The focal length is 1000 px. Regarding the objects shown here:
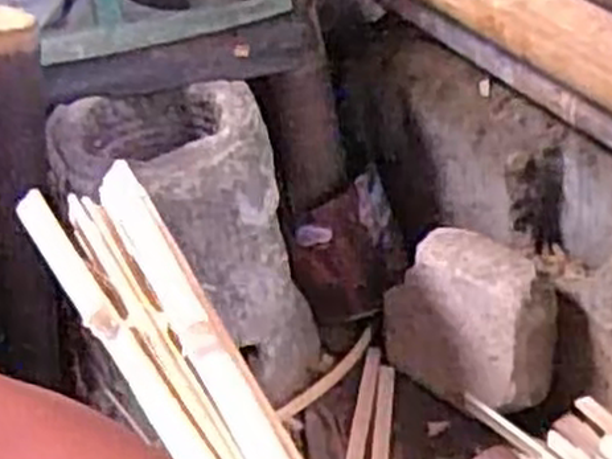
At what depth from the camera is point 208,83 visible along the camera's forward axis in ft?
3.334

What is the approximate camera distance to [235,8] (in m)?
1.067

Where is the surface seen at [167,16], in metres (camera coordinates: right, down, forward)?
(-0.145, -0.220, 1.064)

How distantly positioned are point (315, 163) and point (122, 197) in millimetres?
461

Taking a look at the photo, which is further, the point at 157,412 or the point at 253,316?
the point at 253,316

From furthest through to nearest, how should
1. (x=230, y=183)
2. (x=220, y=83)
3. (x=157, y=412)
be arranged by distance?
1. (x=220, y=83)
2. (x=230, y=183)
3. (x=157, y=412)

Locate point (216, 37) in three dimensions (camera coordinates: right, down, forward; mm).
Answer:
(-93, -197, 1053)

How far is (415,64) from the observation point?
1.133 meters

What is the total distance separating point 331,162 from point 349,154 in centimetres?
2.4

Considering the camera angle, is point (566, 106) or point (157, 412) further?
point (566, 106)

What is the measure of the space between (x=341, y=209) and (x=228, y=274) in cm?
20.7

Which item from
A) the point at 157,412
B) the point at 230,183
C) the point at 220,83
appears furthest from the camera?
the point at 220,83

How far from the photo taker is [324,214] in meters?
1.108

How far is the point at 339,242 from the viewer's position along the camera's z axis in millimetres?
1126

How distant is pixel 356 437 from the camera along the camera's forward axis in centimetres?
112.5

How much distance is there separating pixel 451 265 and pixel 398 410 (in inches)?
8.15

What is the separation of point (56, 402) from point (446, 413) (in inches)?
29.09

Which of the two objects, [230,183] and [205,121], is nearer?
[230,183]

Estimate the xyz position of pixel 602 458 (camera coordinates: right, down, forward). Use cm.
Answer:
(28.9, 22.3, 96.0)

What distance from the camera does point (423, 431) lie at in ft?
3.635

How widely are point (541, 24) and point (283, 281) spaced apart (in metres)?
0.368

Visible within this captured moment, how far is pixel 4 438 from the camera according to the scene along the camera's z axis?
15.99 inches

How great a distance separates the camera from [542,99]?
3.218 ft
